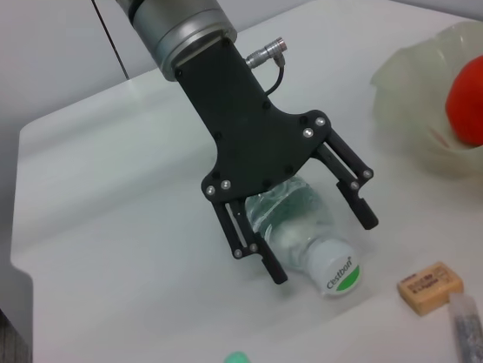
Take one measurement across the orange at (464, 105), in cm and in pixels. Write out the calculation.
Real size ≈ 6.3 cm
Opposite edges: (464, 66), (464, 144)
Size in pixels = 144 − 66 = 78 px
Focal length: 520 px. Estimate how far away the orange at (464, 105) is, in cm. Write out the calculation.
Depth = focal length × real size / size in pixels = 520 × 6.3 / 78 = 42.0 cm
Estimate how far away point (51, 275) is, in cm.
48.3
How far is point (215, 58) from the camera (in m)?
0.317
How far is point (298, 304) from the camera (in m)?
0.359
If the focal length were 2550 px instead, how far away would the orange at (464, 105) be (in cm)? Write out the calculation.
Depth = focal length × real size / size in pixels = 2550 × 6.3 / 78 = 206.0 cm
